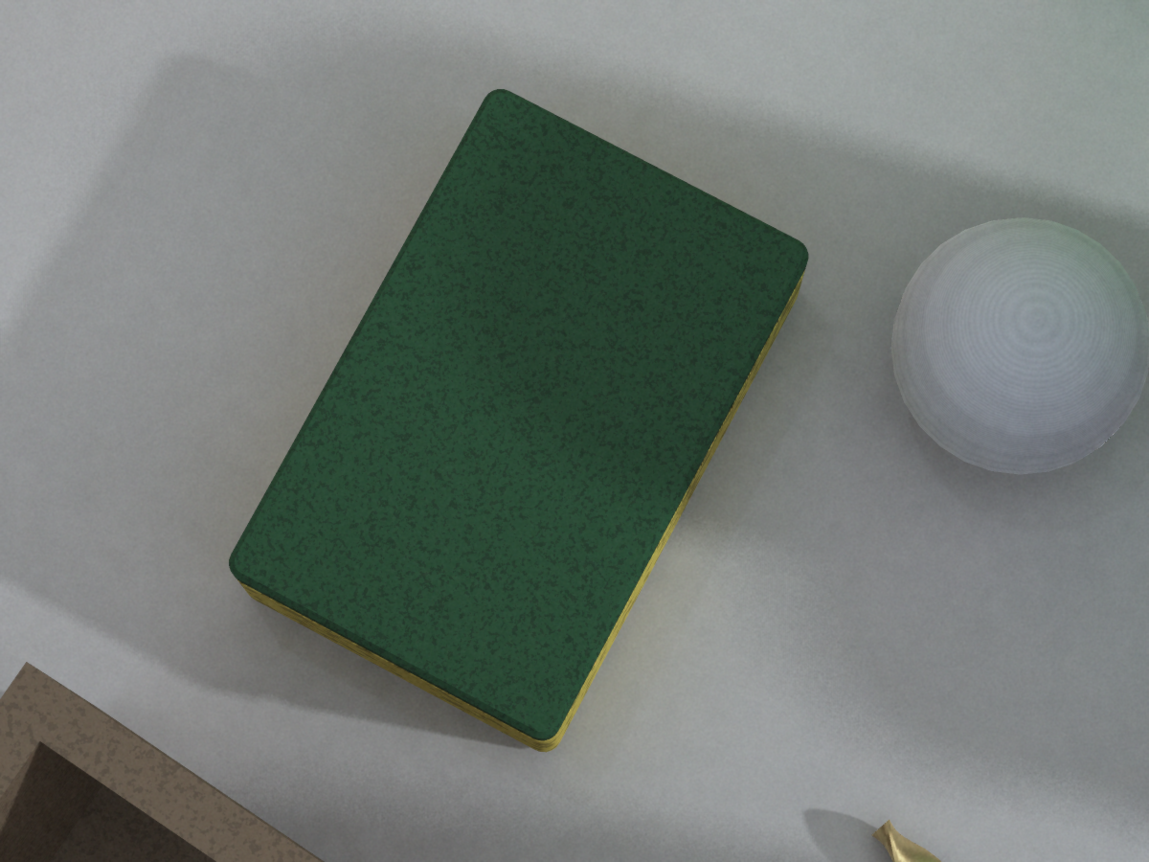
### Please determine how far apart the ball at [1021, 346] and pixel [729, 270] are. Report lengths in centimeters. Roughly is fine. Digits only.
5

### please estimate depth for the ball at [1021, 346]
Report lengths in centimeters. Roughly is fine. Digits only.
54

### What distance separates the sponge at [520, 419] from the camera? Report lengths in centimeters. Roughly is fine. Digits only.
55

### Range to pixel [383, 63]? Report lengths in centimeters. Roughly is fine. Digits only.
59

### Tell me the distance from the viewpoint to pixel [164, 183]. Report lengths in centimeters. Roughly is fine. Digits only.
59

